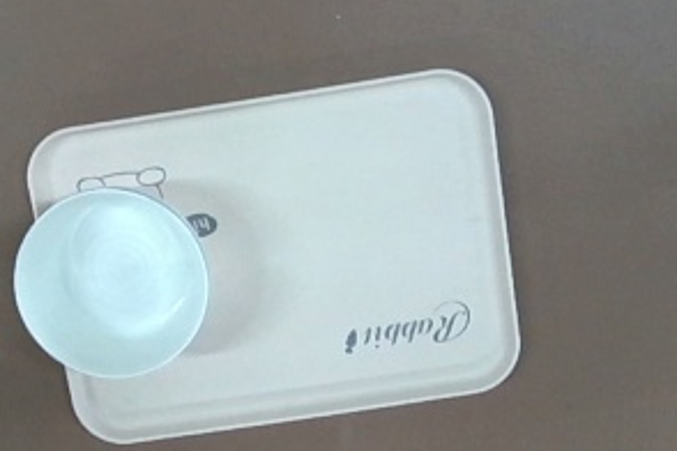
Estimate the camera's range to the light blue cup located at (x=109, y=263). I'd estimate 58.5cm.
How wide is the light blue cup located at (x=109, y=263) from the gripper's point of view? That'd be about 12.0cm.
